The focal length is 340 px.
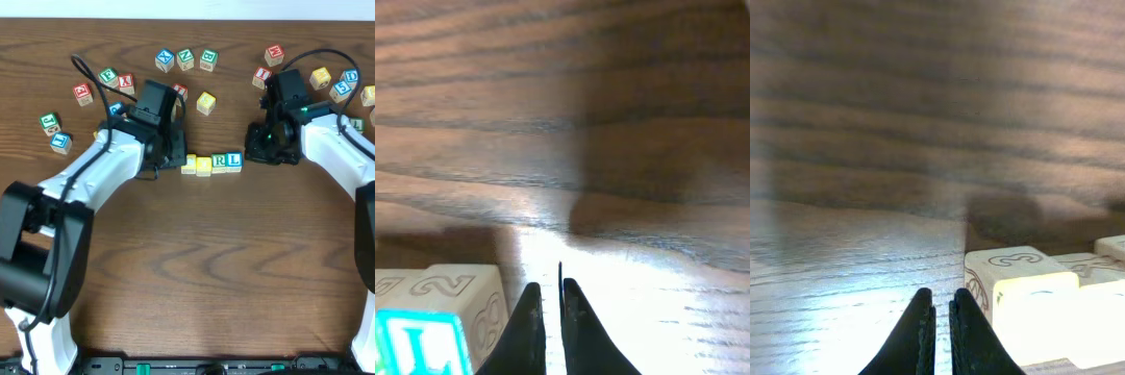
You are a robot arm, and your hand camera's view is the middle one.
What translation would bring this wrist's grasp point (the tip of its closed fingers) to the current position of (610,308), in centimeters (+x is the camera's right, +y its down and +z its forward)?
(2.3, 0.7, 2.2)

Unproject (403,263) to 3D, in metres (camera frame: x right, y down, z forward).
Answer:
(-0.064, 0.031, 0.133)

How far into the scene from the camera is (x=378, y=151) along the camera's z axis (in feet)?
0.401

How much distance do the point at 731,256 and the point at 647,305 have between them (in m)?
0.030

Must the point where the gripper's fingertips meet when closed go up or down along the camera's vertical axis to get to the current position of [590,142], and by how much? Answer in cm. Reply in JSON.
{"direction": "up", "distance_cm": 4.8}

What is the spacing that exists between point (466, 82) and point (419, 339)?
3.21 inches

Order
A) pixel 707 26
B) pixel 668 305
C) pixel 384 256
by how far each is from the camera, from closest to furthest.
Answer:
1. pixel 707 26
2. pixel 668 305
3. pixel 384 256

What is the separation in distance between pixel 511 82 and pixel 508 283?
70 mm

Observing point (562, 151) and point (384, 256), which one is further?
point (384, 256)

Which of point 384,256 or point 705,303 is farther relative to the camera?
point 384,256

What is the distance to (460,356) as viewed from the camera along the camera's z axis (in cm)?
9.8

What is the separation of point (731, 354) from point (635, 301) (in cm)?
3.4

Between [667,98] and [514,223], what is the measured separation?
0.204ft

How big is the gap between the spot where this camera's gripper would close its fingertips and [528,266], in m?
0.026

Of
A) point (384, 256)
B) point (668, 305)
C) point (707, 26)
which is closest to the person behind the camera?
point (707, 26)

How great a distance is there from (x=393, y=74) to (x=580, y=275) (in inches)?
3.71

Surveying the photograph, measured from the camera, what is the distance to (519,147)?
0.358ft

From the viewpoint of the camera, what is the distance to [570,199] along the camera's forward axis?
110 millimetres

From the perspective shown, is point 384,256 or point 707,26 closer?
point 707,26

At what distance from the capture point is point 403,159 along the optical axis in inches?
4.74

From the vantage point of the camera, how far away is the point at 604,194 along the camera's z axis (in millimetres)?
107

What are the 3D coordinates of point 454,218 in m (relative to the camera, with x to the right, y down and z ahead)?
(-0.040, 0.011, 0.122)

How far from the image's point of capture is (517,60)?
0.334 feet

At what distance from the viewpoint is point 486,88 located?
0.349ft

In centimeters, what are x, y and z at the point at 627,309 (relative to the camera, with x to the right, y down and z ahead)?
(2.2, 4.1, 11.5)

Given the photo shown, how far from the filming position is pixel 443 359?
99 mm

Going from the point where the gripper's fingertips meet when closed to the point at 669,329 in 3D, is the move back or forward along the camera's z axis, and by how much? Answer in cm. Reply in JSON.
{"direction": "forward", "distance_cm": 1.9}
